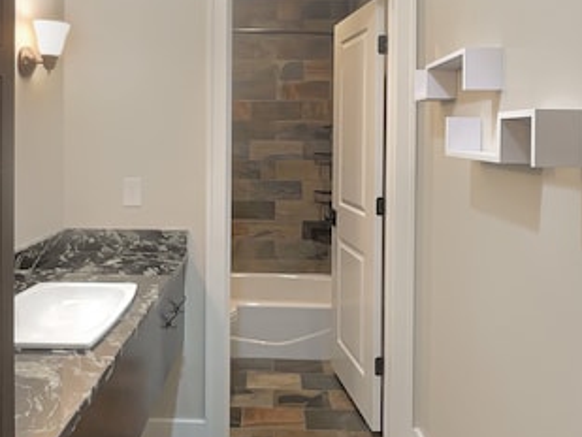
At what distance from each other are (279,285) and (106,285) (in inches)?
107

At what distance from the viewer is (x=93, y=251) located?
3.15 m

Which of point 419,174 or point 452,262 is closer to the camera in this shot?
point 452,262

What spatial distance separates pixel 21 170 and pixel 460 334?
1.66 m

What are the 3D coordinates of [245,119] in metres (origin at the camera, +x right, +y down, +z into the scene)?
(-0.34, -0.73, 5.42)

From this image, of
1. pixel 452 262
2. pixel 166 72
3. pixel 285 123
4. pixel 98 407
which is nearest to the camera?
pixel 98 407

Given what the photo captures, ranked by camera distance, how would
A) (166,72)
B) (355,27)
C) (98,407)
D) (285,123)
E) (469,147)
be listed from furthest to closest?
(285,123), (355,27), (166,72), (469,147), (98,407)

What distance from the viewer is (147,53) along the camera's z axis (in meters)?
3.14

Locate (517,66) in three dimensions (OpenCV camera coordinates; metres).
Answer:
(0.58, -0.39, 1.94)

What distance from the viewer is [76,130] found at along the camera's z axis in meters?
3.16

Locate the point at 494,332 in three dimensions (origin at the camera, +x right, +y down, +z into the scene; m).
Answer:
(0.58, 0.33, 2.15)

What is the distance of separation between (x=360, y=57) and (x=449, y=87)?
3.74ft

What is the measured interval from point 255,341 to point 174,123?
2.04m

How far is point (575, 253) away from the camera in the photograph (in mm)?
1567

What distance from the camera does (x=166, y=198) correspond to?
10.5 ft

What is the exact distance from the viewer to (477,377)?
2.33 m

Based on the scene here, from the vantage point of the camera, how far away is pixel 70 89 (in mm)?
3141

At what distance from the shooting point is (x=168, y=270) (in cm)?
293

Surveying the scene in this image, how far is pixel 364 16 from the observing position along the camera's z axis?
3.57 meters

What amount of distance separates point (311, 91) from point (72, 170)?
2.60 meters

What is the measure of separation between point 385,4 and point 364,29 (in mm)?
269

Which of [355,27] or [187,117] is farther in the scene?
[355,27]

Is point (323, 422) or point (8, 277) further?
point (323, 422)
